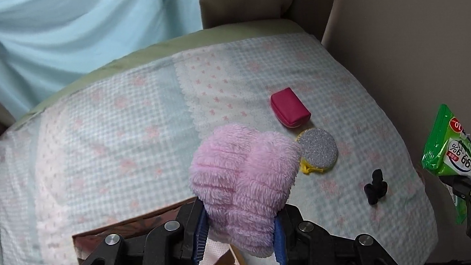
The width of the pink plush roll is 0.048 m.
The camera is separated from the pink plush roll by 0.090 m.
